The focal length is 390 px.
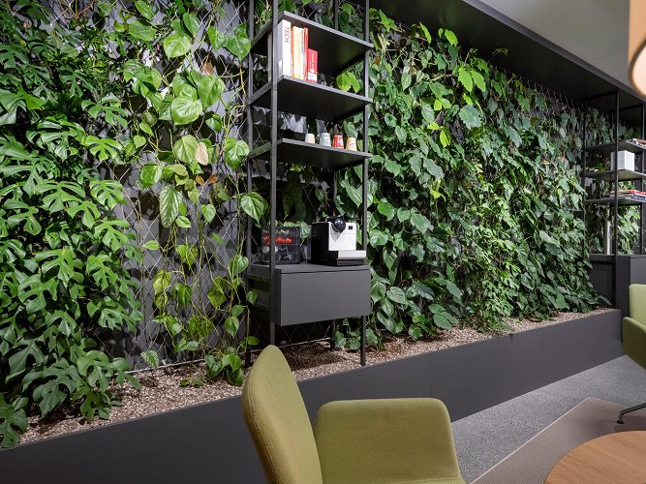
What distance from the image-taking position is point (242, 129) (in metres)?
2.47

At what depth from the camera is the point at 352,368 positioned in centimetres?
222

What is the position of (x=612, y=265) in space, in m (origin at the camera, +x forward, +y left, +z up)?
(4.24, -3.16, -0.26)

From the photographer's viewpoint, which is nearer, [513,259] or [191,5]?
[191,5]

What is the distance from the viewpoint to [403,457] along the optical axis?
46.9 inches

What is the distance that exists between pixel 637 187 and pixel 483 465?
5.22 meters

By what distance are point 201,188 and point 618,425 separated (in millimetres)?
2931

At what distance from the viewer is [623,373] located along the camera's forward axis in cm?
344

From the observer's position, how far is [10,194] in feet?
5.32

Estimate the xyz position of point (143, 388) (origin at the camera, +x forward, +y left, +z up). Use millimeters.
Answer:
(1941, 883, -723)

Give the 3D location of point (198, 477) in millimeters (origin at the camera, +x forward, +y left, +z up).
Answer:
(1621, 515, -973)

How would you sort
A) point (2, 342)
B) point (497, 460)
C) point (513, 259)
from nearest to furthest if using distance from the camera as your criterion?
point (2, 342)
point (497, 460)
point (513, 259)

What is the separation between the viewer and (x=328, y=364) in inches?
91.6

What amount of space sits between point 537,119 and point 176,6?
11.5 ft

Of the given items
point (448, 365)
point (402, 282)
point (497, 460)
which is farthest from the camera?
point (402, 282)

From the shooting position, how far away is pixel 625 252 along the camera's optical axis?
4.91 meters

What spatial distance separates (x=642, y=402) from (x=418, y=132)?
2.52 metres

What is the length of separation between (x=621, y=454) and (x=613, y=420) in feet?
5.37

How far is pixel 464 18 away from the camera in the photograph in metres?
3.01

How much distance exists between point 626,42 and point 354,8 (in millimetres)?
2668

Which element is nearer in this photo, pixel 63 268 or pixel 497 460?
pixel 63 268

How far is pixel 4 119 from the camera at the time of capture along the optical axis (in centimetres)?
154
